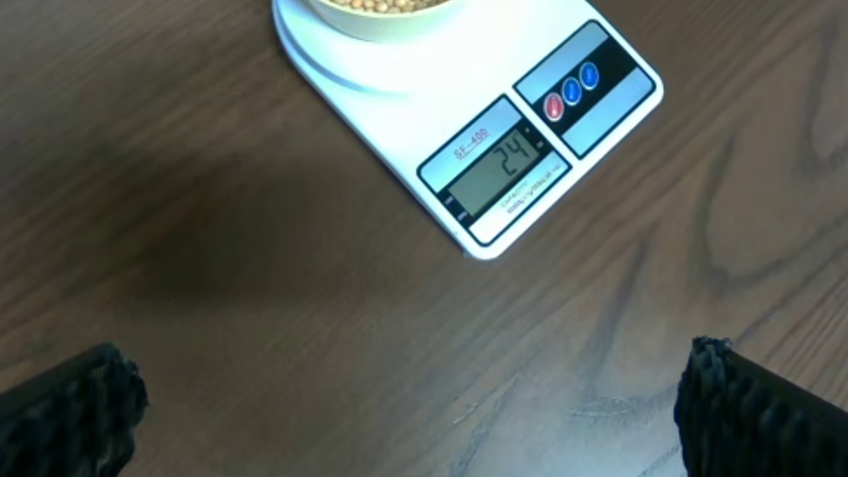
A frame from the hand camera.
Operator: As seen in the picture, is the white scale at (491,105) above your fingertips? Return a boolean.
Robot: True
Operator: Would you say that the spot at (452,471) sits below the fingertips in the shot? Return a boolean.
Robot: True
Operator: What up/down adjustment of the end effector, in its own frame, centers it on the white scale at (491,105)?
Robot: Down: 1.0 in
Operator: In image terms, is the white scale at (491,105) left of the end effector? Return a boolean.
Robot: False
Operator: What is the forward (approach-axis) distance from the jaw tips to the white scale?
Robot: 8.9 in
